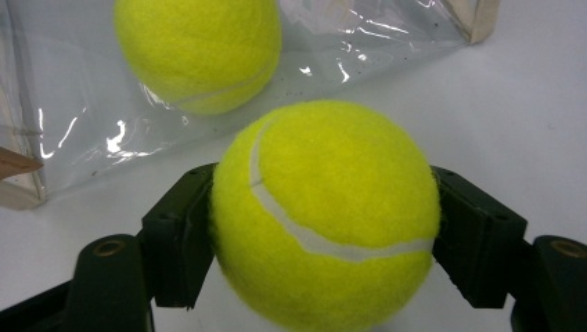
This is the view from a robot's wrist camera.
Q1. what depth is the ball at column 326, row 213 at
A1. 6.5 centimeters.

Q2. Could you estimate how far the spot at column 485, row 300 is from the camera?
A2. 7.1 centimeters.

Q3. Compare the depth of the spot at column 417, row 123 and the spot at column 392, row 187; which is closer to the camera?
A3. The spot at column 392, row 187.

